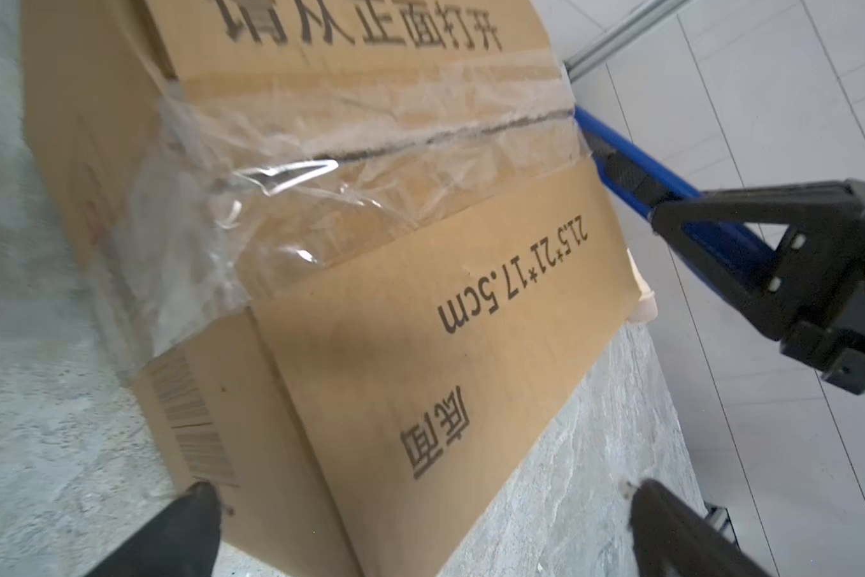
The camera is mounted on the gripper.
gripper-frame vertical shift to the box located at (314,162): 0.058 meters up
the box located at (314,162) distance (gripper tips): 0.081 meters
